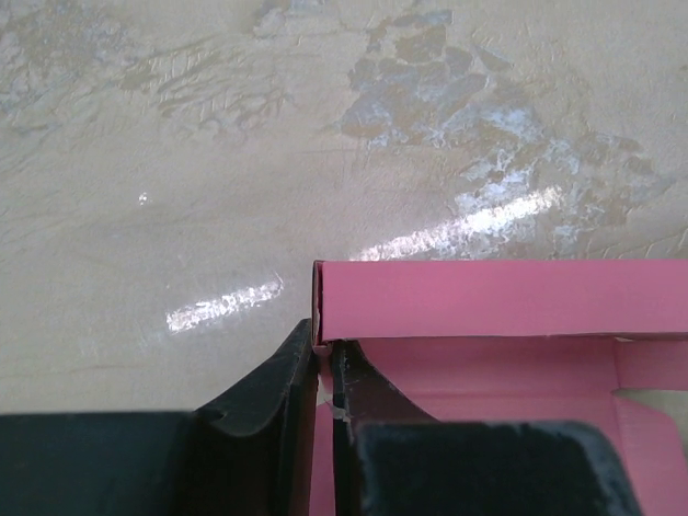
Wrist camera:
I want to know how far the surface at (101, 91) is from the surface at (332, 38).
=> Around 0.134 m
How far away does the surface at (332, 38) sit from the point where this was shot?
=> Around 0.237 m
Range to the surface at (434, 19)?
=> Around 0.235 m
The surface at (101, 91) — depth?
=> Around 0.242 m
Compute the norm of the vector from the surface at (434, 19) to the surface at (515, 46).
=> Around 0.047 m
